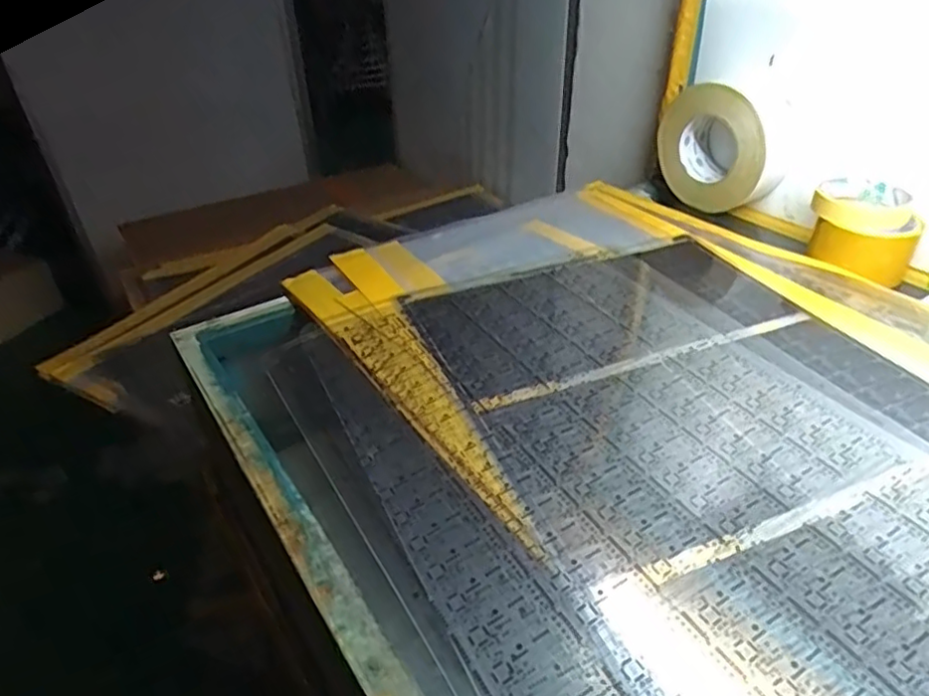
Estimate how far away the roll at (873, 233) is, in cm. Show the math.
Edges: (811, 198), (919, 241)
Actual size ≈ 11.5 cm
Size in the image = √((919 - 811)² + (241 - 198)²) = 116 px
Focal length ≈ 630 px
Depth = focal length × actual size / size in the image = 630 × 11.5 / 116 = 62.5 cm
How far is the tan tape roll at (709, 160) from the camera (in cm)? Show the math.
Edges: (720, 82), (720, 213)
Actual size ≈ 15.1 cm
Size in the image = 213 - 82 = 131 px
Depth = focal length × actual size / size in the image = 630 × 15.1 / 131 = 72.6 cm
